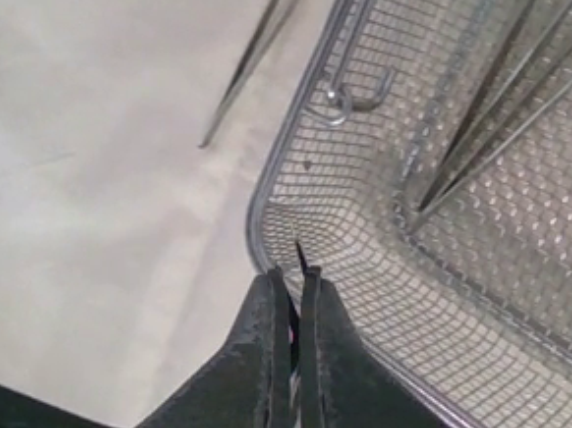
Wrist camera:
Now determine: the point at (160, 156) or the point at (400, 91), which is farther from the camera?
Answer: The point at (160, 156) lies farther out.
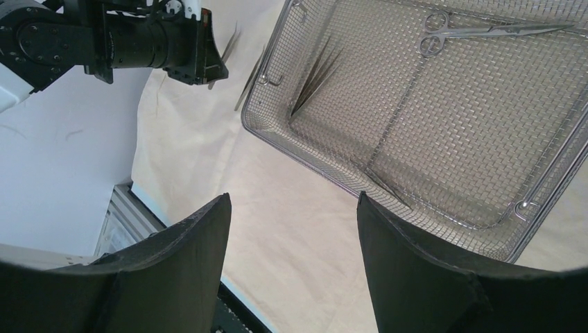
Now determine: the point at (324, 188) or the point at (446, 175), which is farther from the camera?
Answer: The point at (324, 188) lies farther out.
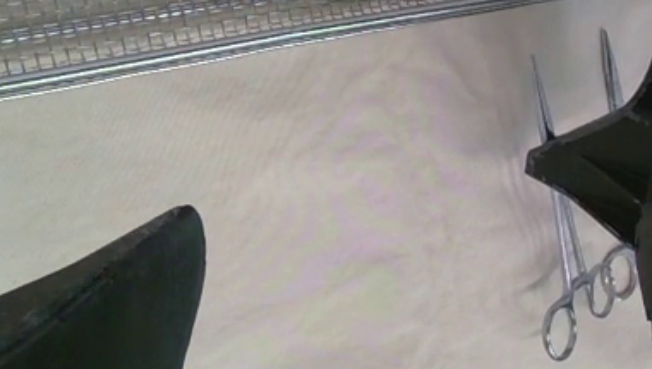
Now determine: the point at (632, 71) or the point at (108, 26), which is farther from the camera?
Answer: The point at (632, 71) lies farther out.
